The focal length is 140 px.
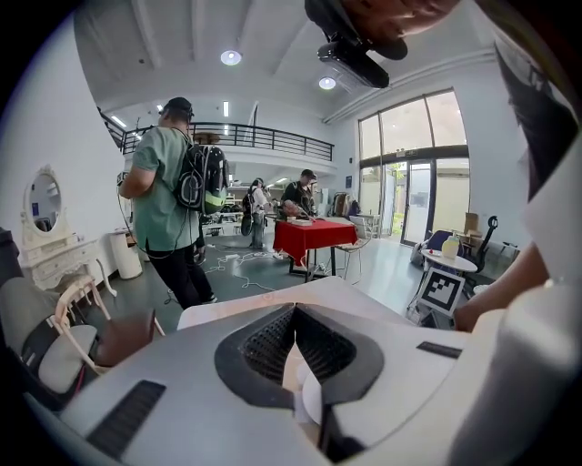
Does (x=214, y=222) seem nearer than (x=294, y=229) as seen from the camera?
No

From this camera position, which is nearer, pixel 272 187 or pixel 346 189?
pixel 346 189

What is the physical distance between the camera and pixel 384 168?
3.638 metres

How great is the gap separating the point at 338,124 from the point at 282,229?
5578 millimetres

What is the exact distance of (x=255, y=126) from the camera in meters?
3.885

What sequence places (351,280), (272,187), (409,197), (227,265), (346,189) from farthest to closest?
(272,187), (346,189), (409,197), (227,265), (351,280)

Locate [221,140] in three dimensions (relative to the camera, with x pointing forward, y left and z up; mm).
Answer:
(3589, 2231, 3005)

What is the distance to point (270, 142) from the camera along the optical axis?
411.9cm

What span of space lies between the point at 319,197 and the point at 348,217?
1.680 m

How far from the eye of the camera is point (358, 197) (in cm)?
458.6

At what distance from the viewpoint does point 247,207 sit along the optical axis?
107.23 inches

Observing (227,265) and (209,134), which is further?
(209,134)

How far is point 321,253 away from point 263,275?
1.345m

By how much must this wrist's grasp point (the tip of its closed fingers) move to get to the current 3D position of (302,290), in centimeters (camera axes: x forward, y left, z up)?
(39.3, -3.3, -16.0)

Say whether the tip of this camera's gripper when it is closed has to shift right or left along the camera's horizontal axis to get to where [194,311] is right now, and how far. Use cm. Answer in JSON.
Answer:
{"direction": "left", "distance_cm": 32.2}

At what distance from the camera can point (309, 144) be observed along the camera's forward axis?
15.018 ft

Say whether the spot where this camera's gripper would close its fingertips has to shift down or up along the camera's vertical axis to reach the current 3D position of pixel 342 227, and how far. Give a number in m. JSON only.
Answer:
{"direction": "up", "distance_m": 0.130}

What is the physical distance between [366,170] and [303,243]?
4583 millimetres

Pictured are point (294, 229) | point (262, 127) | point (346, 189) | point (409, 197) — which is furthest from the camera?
point (346, 189)

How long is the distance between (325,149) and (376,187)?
97.11 inches

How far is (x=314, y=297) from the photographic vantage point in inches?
18.34

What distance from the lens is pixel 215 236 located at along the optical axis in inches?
155.61

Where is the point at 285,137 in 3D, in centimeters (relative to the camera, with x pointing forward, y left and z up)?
(414.2, 19.5, 333.5)

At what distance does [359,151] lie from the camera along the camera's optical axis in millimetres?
4222

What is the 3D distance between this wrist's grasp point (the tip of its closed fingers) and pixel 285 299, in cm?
38.4

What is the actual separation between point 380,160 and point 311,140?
2.585 meters

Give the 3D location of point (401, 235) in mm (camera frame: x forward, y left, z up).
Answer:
(3411, -3218, -8)
